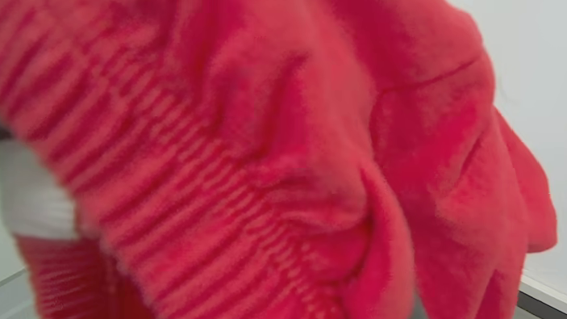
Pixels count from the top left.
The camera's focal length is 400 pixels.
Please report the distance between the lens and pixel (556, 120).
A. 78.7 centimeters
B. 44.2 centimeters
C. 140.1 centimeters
B. 44.2 centimeters
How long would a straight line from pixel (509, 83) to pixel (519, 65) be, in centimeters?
2.8 centimeters
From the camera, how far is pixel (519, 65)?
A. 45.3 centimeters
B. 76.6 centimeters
A. 45.3 centimeters
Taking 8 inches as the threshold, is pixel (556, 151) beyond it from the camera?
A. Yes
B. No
A. Yes
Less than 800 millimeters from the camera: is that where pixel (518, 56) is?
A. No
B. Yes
B. Yes
